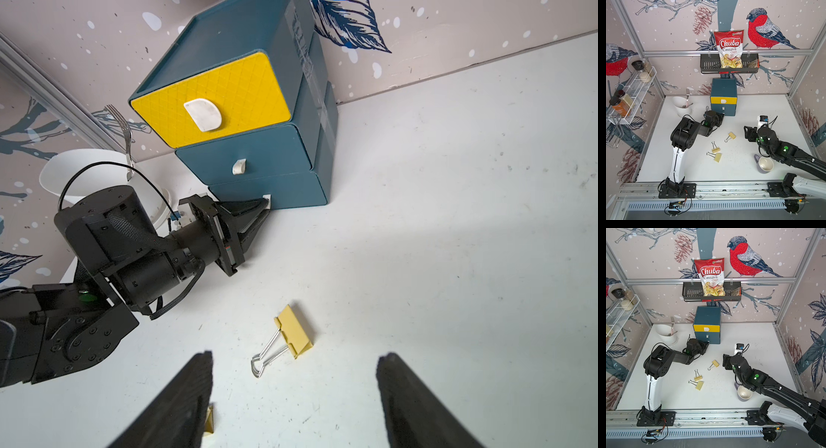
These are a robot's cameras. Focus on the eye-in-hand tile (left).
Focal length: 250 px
Determine whether the spot at pixel (60,340) is positioned at a distance of less than 9 cm from the camera. Answer yes or no.
No.
How far is the teal drawer chest at (243,181) from where the picture was taken? Use centimetres. No need to be exact.
38 cm.
How much distance lies between the spot at pixel (522,163) and the teal drawer chest at (243,181), point to point? Use centimetres. No need to be exact.
37 cm.
